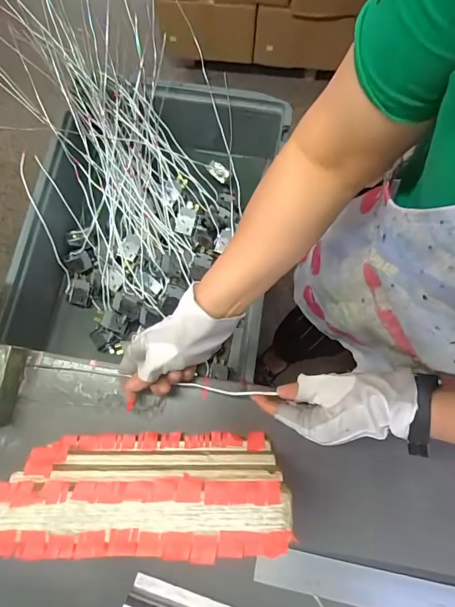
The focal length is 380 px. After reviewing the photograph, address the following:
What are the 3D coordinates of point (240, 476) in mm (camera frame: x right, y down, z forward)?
(11, 157, 335)

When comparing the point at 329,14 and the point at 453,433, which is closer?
the point at 453,433

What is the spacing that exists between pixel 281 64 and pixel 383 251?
1323 millimetres

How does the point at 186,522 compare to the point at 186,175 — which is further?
the point at 186,175

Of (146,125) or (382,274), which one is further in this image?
(146,125)

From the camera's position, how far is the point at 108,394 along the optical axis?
1.434 feet

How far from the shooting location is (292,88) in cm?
155.4

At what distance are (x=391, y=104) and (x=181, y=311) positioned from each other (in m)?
0.236

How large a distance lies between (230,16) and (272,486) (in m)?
1.396

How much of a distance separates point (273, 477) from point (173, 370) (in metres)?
0.138

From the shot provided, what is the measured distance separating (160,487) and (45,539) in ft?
0.321

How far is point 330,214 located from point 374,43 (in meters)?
0.140

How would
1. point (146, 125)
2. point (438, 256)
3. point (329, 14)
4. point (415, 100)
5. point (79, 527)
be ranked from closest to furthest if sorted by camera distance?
point (415, 100)
point (438, 256)
point (79, 527)
point (146, 125)
point (329, 14)

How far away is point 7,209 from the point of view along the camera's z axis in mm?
1340

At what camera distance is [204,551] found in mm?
286

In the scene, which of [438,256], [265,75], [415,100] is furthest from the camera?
[265,75]

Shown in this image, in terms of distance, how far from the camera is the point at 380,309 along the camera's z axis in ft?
1.386

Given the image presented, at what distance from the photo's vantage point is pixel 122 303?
62.3 cm

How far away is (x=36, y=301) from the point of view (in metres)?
0.699

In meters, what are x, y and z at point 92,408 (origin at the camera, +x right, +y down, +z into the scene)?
(-0.158, 0.122, 0.430)

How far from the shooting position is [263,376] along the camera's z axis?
113.3 cm

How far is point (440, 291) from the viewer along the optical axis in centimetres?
28.5

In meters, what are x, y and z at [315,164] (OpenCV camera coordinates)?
(0.074, -0.117, 0.324)
